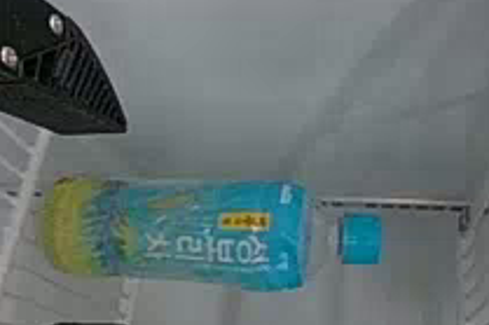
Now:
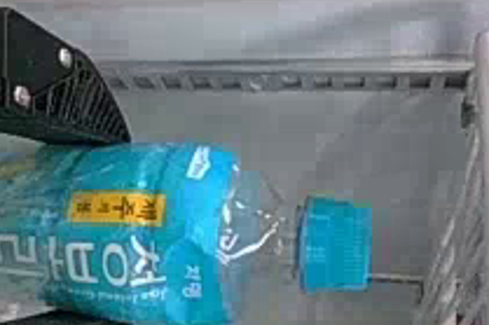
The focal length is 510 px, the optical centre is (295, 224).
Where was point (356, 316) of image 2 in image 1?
[391, 249]
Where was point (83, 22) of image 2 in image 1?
out of view
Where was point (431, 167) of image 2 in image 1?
out of view
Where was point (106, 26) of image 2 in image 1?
out of view
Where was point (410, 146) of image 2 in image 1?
out of view
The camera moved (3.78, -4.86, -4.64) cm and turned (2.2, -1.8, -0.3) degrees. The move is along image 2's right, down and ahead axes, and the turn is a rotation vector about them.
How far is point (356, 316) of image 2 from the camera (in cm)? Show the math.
Same point in image 1: (391, 249)
Lens distortion: small
Corrected for the turn = (391, 249) rotated by (-2.2, 1.8, 0.3) degrees = (408, 269)
Parallax in x = 408 − 356 = 52 px
Pixels from centre = 408 − 295 = 113 px
Depth = (focal length × move right − pixels from centre × move ahead) ÷ parallax = (510 × 3.78 − 113 × (-4.64)) ÷ 52 = (1927.8 − (-524.32)) ÷ 52 = 2452.12 ÷ 52 = 47.2 cm
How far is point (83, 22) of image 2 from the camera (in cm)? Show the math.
Same point in image 1: out of view, so can't triangulate
Depth by eye ≈ 20.9 cm
